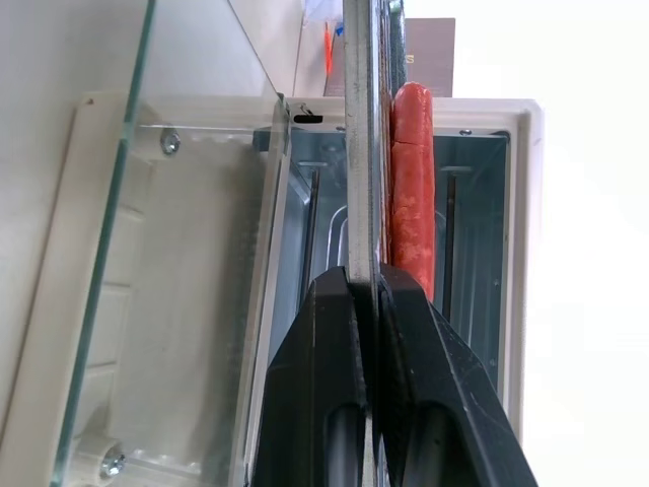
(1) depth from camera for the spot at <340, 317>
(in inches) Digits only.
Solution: 3
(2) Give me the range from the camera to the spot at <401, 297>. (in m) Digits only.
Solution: 0.07
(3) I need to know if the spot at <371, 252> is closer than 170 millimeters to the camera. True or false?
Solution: true
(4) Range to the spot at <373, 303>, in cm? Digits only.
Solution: 7
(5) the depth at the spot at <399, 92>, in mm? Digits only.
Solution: 136
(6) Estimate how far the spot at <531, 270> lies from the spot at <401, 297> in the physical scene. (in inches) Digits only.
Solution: 8
